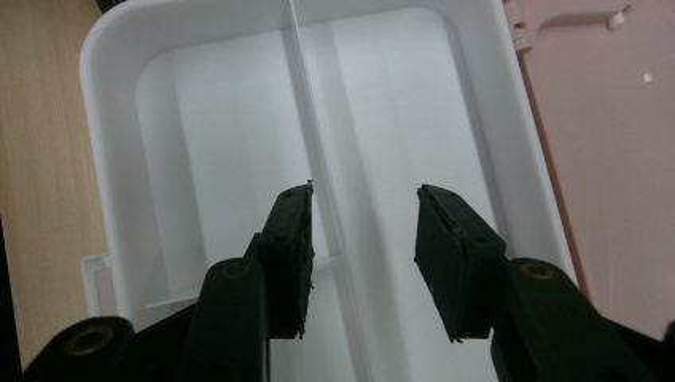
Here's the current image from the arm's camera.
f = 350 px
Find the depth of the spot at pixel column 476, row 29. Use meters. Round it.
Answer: It's about 0.15 meters away.
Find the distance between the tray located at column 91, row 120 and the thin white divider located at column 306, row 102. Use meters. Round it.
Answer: Roughly 0.09 meters in a straight line.
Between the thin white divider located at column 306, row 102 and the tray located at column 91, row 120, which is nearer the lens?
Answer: The tray sits closer.
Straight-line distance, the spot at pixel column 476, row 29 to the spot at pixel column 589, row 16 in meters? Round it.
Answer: About 0.07 meters, straight-line.
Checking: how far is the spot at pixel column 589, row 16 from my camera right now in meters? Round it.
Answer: Estimated at 0.18 meters.
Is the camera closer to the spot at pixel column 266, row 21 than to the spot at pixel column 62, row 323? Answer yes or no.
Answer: yes
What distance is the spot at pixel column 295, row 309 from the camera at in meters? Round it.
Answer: 0.08 meters, roughly.
